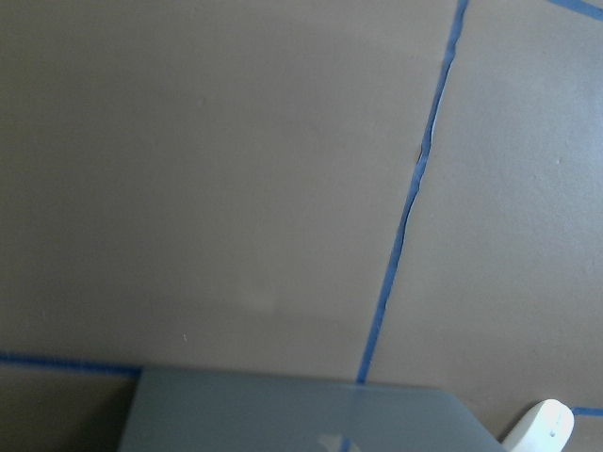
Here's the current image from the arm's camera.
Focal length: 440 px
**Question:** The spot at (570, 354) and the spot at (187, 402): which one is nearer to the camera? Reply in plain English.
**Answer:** I'd say the spot at (187, 402).

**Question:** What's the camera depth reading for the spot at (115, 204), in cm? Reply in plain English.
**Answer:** Around 34.8 cm.

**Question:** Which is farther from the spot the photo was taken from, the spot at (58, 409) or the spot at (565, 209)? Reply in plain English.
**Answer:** The spot at (565, 209) is further away.

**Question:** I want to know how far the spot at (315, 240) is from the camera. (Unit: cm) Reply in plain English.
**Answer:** It's 38.9 cm away.

